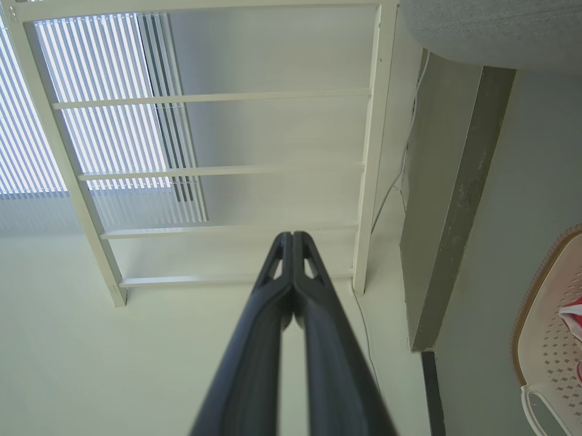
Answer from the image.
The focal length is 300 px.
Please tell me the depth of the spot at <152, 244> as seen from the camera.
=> It's 1097mm away.
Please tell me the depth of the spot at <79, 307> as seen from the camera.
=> It's 1050mm away.
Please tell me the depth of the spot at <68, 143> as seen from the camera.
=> It's 769mm away.
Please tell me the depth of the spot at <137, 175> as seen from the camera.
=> It's 847mm away.
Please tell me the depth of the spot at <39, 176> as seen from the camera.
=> It's 1097mm away.
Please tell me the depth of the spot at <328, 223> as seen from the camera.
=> It's 908mm away.
